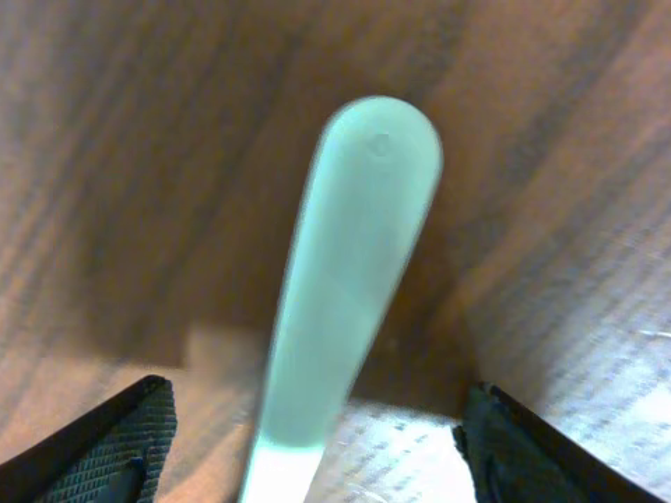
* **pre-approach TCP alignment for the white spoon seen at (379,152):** Right 1.2 cm, then up 5.2 cm
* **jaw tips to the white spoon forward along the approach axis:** 1.6 cm
